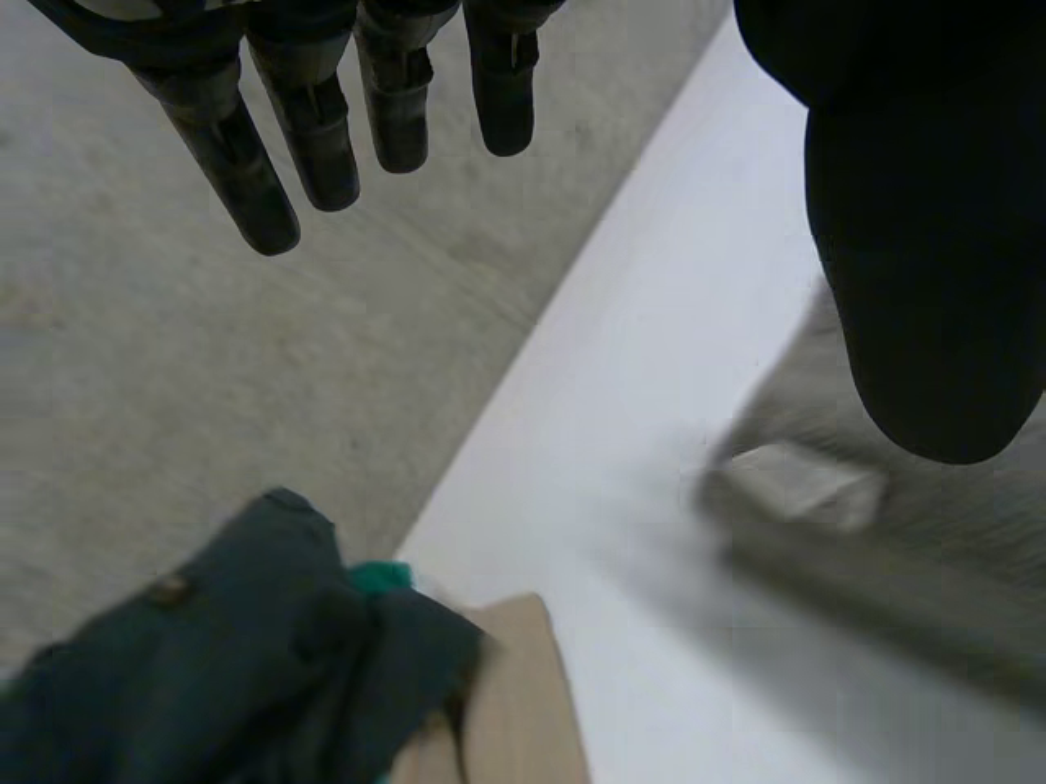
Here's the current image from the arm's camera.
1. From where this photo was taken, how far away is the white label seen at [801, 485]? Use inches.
9.8
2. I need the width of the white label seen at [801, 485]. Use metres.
0.030
